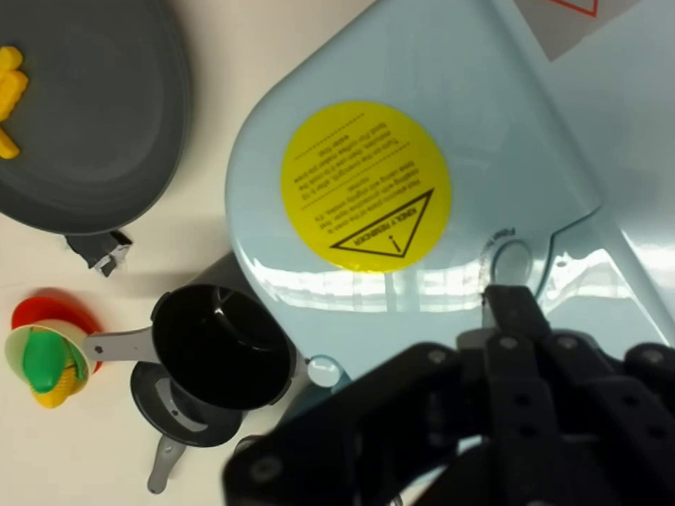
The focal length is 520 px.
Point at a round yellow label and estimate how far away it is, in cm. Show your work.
Pixel: (365, 188)
Opposite edges: (281, 186), (450, 186)
Size in pixels = 450 − 281 = 169 px
True size ≈ 6.3 cm
Distance = focal length × true size / size in pixels = 520 × 6.3 / 169 = 19.4 cm
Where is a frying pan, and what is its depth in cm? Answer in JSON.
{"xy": [96, 124], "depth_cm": 42.1}
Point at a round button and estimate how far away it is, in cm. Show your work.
Pixel: (512, 266)
Opposite edges: (493, 262), (531, 262)
Size in pixels = 531 − 493 = 38 px
True size ≈ 1.4 cm
Distance = focal length × true size / size in pixels = 520 × 1.4 / 38 = 19.2 cm
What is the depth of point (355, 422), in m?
0.097
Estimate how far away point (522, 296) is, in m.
0.158
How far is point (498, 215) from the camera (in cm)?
18.2
